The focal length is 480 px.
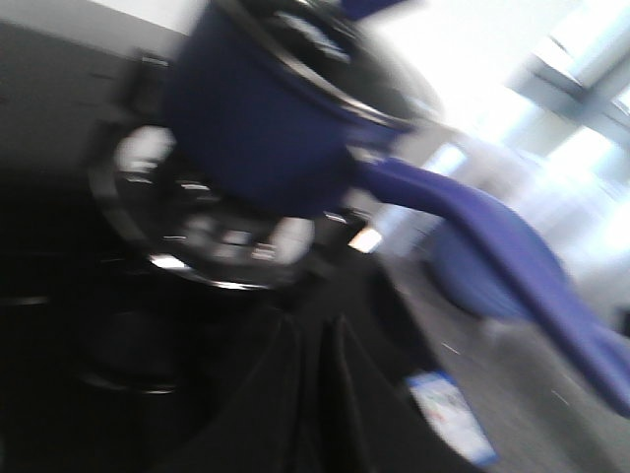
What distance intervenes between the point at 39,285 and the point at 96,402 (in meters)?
0.07

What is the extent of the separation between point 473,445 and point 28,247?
313 mm

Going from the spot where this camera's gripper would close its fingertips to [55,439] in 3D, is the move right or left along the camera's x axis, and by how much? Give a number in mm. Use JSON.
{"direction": "left", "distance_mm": 112}

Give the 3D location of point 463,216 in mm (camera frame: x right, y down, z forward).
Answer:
(66, 0, 217)

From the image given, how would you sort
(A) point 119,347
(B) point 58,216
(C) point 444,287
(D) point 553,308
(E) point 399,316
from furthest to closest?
(C) point 444,287
(E) point 399,316
(B) point 58,216
(A) point 119,347
(D) point 553,308

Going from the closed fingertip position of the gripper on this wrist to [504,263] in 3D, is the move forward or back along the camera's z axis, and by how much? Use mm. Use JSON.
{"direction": "forward", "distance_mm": 86}

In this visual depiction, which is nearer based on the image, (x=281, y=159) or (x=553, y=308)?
(x=553, y=308)

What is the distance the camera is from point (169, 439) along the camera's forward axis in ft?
0.78

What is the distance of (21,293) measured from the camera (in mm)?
247

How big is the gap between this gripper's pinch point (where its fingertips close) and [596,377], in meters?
0.13

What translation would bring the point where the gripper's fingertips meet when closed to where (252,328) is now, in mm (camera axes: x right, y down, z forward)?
(-40, 38, 193)

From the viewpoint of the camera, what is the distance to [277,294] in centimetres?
34.2

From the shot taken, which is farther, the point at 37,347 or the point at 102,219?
the point at 102,219

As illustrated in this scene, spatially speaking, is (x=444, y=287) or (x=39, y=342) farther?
(x=444, y=287)

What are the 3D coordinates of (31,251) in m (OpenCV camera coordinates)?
(-0.154, 0.019, 0.265)

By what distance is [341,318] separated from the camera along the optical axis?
36.2 cm

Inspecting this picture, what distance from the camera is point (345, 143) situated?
0.26 m

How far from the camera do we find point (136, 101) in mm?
350

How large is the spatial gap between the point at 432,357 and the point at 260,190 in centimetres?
21.4

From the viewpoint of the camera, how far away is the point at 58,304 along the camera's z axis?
0.25m

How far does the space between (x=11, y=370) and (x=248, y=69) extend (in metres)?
0.18

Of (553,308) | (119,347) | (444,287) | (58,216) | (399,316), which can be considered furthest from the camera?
(444,287)

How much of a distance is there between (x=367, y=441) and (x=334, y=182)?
8.41 inches

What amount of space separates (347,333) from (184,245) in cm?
21.9

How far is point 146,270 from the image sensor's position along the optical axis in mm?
296

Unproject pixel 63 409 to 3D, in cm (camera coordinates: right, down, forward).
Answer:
(-11.4, 8.7, 22.1)

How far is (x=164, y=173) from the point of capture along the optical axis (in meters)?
0.32
